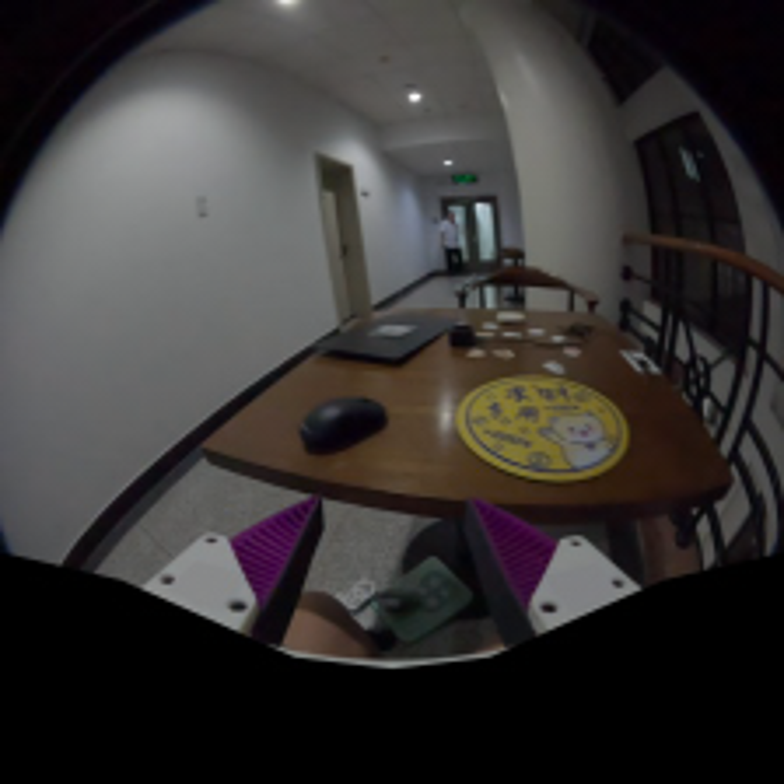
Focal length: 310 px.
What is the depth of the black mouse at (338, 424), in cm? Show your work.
Actual size ≈ 8.2 cm
Edges: (301, 437), (384, 409)
Size in the image = sqrt((384 - 301)^2 + (437 - 409)^2) = 88 px
Distance = focal length * actual size / size in the image = 310 * 8.2 / 88 = 28.9 cm
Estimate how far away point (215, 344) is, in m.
1.541
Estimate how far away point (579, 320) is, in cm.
55.9
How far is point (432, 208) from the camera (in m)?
5.493
